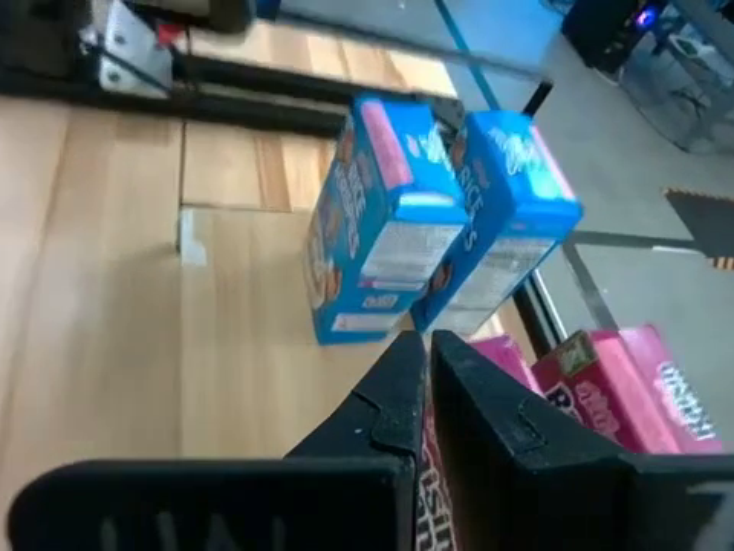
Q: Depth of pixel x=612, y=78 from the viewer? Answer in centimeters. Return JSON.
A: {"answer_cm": 291.2}
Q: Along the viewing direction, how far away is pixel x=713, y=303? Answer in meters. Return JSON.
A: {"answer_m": 1.919}
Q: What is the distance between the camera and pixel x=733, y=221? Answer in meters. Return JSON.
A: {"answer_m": 2.362}
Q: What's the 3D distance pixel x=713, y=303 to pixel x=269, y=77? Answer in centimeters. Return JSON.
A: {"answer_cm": 209.6}
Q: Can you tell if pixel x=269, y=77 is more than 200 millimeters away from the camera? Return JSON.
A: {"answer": true}
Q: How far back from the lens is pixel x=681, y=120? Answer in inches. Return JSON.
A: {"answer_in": 109.2}
